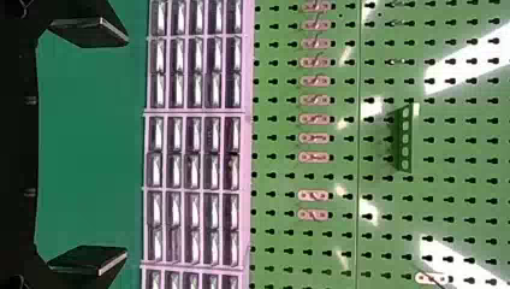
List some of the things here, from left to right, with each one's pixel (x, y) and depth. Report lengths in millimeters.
pink pegboard hook: [304, 214], 677 mm
green pegboard: [385, 165], 659 mm

